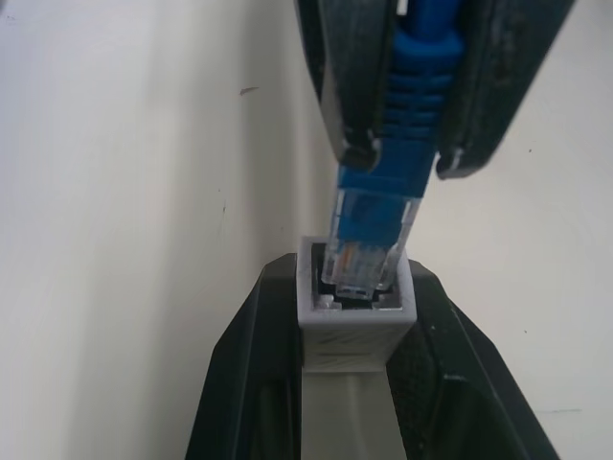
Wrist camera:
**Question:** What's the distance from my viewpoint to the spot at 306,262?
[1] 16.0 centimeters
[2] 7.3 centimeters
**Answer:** [2]

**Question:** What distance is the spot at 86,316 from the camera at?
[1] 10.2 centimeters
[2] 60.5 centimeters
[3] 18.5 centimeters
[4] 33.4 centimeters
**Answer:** [1]

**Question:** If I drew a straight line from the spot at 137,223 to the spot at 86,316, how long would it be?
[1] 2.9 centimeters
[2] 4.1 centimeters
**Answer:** [1]

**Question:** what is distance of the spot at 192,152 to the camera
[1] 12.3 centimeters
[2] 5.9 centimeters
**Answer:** [1]

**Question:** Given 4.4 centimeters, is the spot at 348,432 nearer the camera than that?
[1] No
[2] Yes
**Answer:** [1]

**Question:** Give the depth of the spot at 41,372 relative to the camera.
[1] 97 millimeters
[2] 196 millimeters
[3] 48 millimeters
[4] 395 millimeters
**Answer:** [1]

